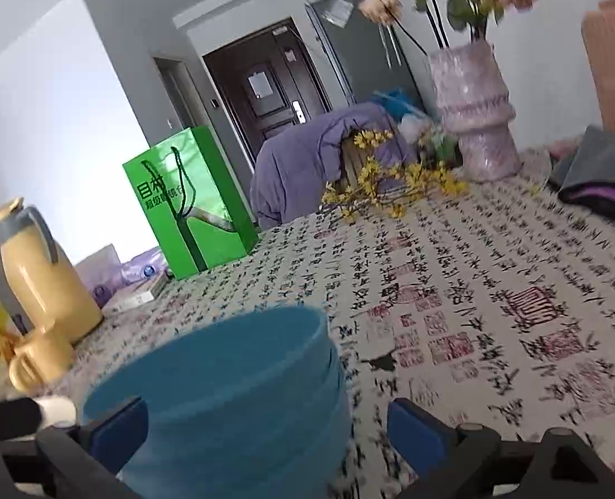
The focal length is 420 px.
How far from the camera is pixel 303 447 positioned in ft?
0.57

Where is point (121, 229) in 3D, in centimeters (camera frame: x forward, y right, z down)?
(311.7, -148.5, -18.8)

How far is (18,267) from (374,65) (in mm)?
2979

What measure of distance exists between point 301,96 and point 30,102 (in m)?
3.07

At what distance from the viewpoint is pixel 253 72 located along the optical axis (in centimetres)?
477.1

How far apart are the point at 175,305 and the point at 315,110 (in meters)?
4.56

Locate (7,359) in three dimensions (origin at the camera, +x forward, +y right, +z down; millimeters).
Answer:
(663, -611, 208)

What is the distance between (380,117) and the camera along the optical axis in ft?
4.29

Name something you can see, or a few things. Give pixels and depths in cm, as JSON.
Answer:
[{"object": "patterned tablecloth", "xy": [519, 321], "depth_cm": 30.8}]

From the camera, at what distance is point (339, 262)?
582mm

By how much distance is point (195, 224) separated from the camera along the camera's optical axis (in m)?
0.79

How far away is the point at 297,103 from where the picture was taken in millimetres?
4864

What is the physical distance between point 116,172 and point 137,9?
1896 millimetres

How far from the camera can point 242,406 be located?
153 mm

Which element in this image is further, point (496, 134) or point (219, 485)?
point (496, 134)

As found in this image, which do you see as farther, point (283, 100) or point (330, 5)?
point (283, 100)

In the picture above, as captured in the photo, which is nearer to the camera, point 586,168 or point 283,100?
point 586,168

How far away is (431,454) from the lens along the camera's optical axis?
0.10 m
